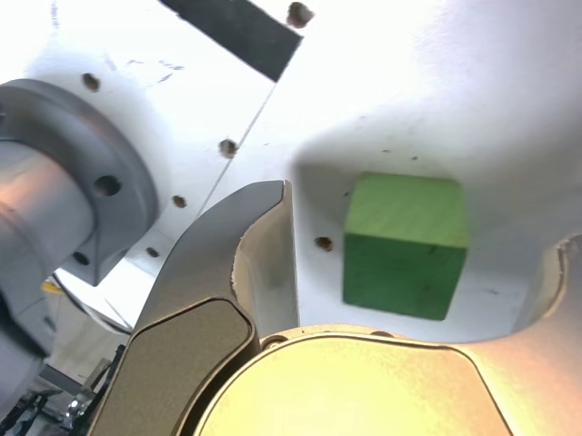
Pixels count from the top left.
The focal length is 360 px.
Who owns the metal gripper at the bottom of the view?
The photo can't tell me who owns the gripper.
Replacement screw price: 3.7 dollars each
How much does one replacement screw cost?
One replacement screw costs 3.7 dollars.
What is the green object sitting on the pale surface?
It is a green cube-shaped block.
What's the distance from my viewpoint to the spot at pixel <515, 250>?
15.2 cm
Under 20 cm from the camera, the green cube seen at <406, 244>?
Yes
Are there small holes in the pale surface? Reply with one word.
Yes
